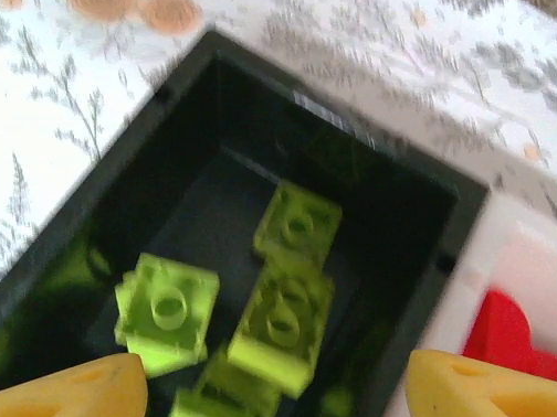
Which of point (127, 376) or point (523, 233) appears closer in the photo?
point (127, 376)

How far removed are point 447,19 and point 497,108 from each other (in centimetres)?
6.7

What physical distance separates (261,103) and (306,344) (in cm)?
9.6

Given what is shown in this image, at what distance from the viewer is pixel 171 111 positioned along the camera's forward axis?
150mm

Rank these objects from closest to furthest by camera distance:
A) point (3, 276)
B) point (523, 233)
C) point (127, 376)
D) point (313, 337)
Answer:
point (127, 376), point (3, 276), point (523, 233), point (313, 337)

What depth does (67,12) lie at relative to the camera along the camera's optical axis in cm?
24.5

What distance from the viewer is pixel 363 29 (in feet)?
0.866

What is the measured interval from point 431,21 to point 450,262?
191 millimetres

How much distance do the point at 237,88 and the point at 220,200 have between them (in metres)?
0.068

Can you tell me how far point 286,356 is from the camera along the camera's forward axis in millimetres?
164

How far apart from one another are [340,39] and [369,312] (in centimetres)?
16.5

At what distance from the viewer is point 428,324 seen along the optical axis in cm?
13.6

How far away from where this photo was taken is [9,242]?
0.671 ft

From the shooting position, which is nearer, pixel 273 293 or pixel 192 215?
pixel 273 293

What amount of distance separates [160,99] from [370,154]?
0.252ft

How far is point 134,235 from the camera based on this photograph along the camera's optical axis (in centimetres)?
17.7

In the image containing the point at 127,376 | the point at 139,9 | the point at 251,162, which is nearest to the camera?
the point at 127,376

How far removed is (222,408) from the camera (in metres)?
0.158

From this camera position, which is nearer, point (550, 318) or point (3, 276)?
point (3, 276)

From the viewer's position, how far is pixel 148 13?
0.822 feet

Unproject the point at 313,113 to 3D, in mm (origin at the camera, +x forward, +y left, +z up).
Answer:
(156, -12, 34)

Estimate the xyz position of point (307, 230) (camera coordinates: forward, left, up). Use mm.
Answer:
(198, -13, -10)

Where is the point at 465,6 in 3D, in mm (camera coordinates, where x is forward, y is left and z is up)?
(279, -121, 131)
